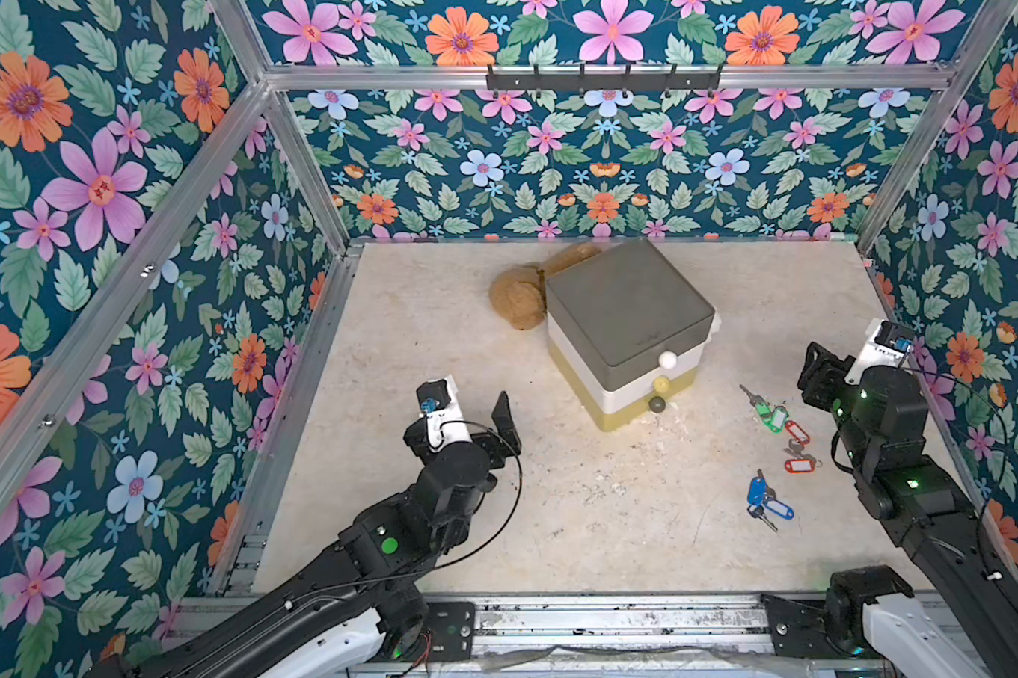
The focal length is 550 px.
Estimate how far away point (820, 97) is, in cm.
100.1
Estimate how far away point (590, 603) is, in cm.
78.7
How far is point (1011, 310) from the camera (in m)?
0.865
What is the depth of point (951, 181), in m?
0.993
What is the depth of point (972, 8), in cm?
88.1
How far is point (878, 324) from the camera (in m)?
0.684
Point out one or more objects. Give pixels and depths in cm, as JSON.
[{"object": "yellow bottom drawer", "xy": [614, 421], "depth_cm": 93.4}, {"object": "brown plush teddy bear", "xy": [518, 291], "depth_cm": 99.3}]
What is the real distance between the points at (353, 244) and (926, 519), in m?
1.161
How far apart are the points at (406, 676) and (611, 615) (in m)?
0.284
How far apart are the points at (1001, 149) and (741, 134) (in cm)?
41.5
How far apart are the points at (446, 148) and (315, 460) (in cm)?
61.8
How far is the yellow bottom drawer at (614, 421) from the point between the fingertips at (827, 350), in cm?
35.7
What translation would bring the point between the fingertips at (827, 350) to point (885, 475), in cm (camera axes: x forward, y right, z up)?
-21.4, -3.8, -10.8
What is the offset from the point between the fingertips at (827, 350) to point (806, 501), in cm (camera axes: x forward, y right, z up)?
7.8, 0.3, -24.8
